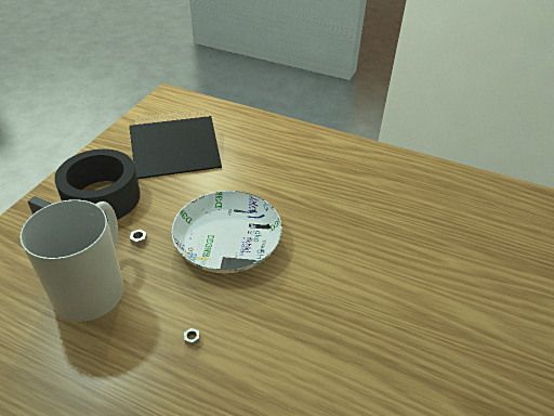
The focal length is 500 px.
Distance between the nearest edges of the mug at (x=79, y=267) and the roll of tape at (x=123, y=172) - 5 centimetres
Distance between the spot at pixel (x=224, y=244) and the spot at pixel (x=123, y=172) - 17 centimetres
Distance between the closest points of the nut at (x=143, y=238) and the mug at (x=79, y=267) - 3 centimetres
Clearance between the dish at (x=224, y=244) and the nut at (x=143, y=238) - 4 centimetres
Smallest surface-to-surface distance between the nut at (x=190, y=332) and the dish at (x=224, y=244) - 8 centimetres
